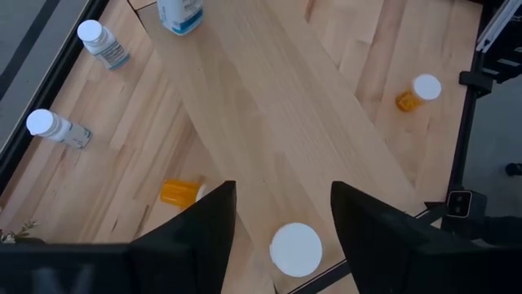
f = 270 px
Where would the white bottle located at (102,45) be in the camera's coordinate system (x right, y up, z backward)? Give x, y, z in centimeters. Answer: [-26.7, 17.3, -43.4]
